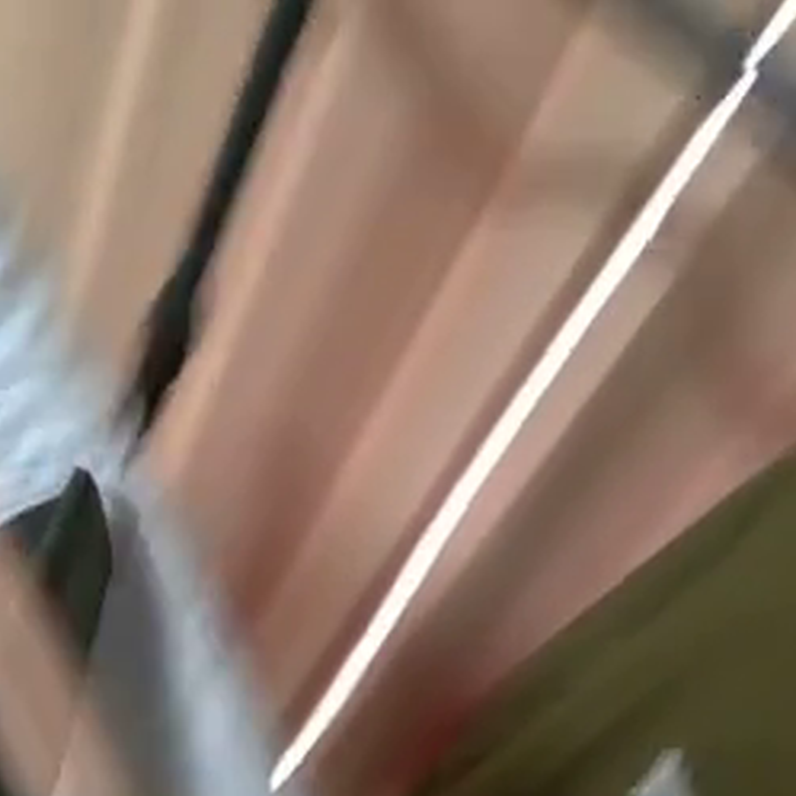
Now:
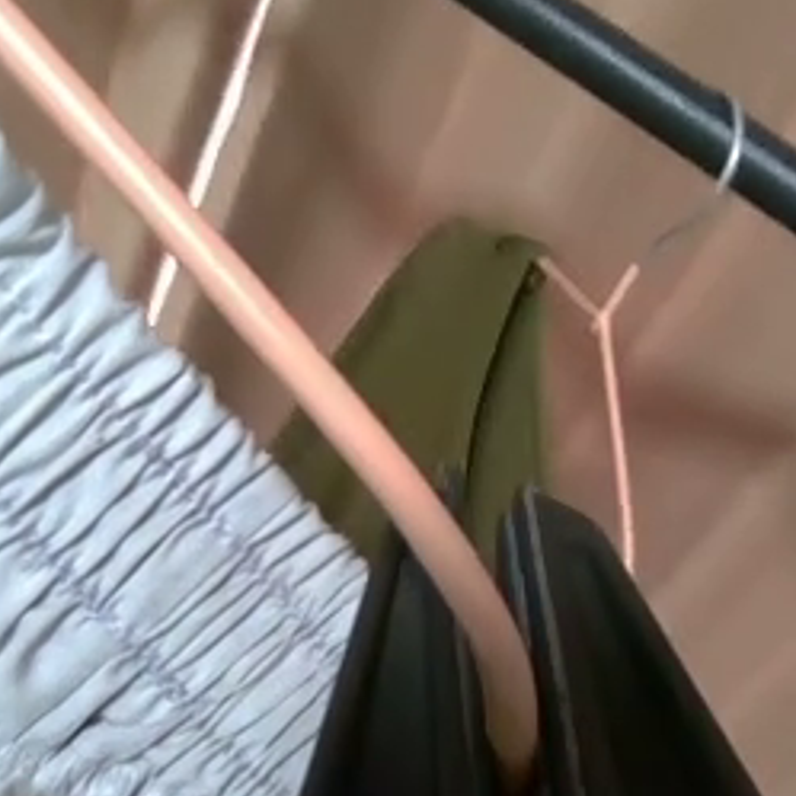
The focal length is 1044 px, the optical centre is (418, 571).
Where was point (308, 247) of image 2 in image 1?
[649, 442]
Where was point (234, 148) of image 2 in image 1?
[595, 341]
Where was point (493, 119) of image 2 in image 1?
out of view
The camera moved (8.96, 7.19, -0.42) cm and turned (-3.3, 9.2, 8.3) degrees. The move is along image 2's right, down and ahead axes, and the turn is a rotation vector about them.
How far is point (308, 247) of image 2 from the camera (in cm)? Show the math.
Same point in image 1: (649, 442)
Lens distortion: small
Corrected for the turn = (649, 442) rotated by (3.3, -9.2, -8.3) degrees = (455, 364)
Disparity in x = 455 - 308 = 147 px
Pixels from centre = 455 - 418 = 37 px
Depth = (focal length · move right - pixels from centre · move ahead) / disparity = (1044 · 8.96 - 37 · (-0.42)) / 147 = (9354.24 - (-15.54)) / 147 = 9369.78 / 147 = 63.7 cm
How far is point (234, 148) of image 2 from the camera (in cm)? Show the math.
Same point in image 1: (595, 341)
Lens distortion: small
Corrected for the turn = (595, 341) rotated by (3.3, -9.2, -8.3) degrees = (388, 269)
Disparity in x = 388 - 234 = 154 px
Pixels from centre = 388 - 418 = -30 px
Depth = (focal length · move right - pixels from centre · move ahead) / disparity = (1044 · 8.96 - (-30) · (-0.42)) / 154 = (9354.24 - 12.6) / 154 = 9341.64 / 154 = 60.7 cm
